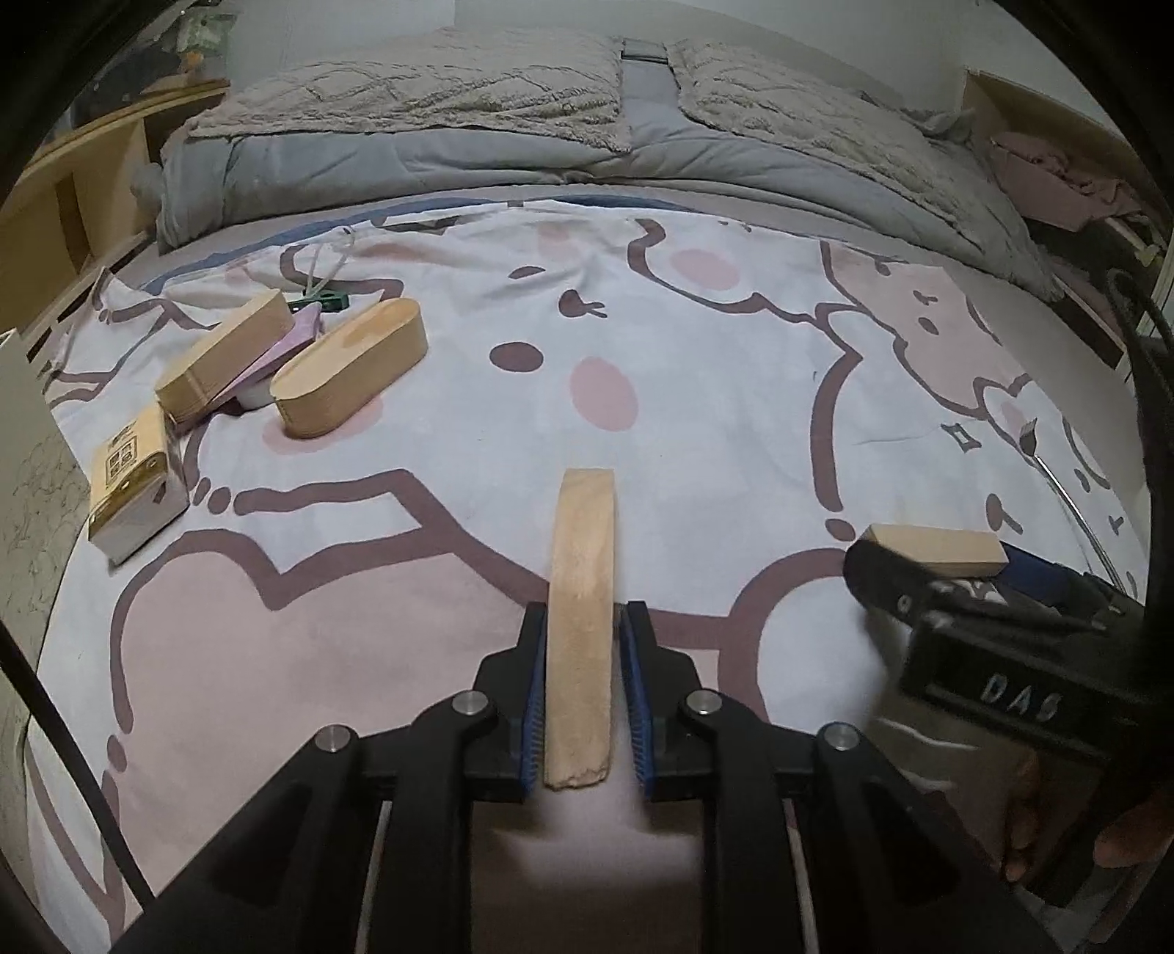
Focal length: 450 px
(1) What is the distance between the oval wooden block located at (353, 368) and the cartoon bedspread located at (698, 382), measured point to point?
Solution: 15.5 centimetres.
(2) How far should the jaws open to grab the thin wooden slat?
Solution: 1.7 centimetres.
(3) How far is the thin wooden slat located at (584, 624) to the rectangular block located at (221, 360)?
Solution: 21.5 centimetres.
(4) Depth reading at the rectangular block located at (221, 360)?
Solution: 16.4 centimetres.
